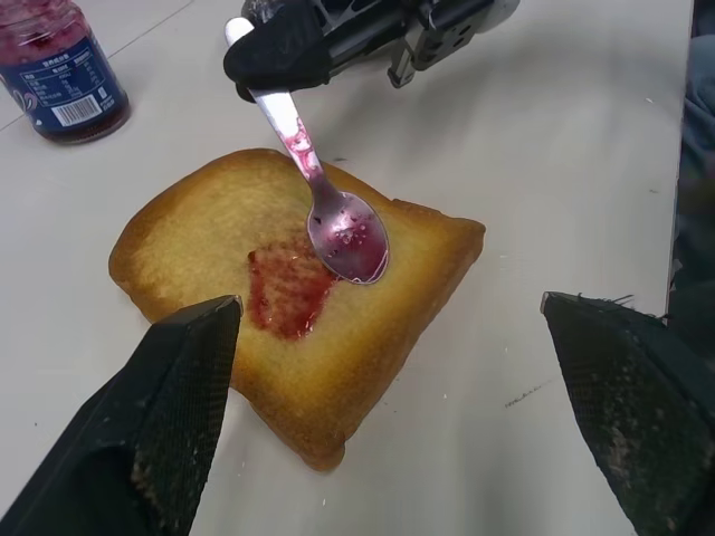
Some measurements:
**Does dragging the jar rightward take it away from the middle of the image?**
no

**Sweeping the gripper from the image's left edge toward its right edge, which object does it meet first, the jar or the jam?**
the jar

